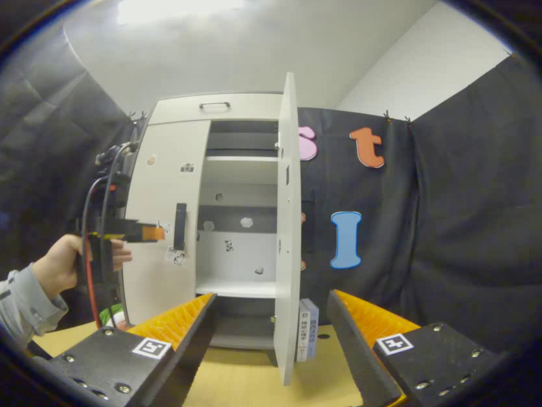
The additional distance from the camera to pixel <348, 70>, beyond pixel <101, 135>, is 1048 millimetres.
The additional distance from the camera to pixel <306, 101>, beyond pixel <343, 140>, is 1495 millimetres.
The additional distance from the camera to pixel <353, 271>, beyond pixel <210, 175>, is 133 millimetres.
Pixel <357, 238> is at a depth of 953 millimetres.
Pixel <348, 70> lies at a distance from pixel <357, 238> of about 2193 millimetres.
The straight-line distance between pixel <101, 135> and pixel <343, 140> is 1332 millimetres.
